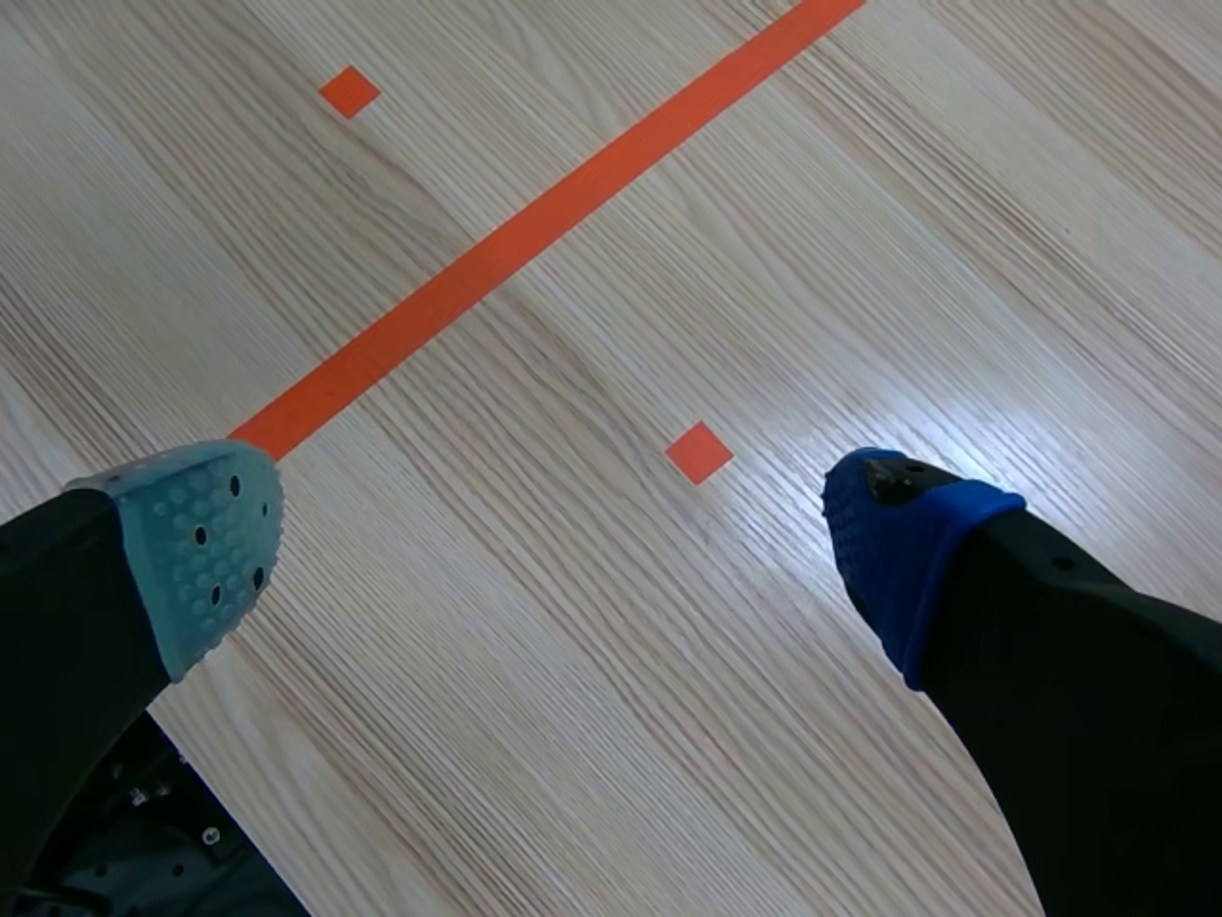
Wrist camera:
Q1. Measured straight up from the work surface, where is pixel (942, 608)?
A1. 19.5 cm.

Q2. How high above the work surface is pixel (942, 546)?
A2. 20.1 cm.

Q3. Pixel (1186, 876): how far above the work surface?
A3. 22.3 cm.

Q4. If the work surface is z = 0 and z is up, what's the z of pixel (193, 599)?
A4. 18.1 cm.

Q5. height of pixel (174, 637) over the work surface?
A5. 18.3 cm.

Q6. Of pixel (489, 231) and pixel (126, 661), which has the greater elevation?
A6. Pixel (126, 661).

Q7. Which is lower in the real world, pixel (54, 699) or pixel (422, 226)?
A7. Pixel (422, 226).

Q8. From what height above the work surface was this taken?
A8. 28.5 cm.

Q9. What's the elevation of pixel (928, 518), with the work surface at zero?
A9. 20.0 cm.

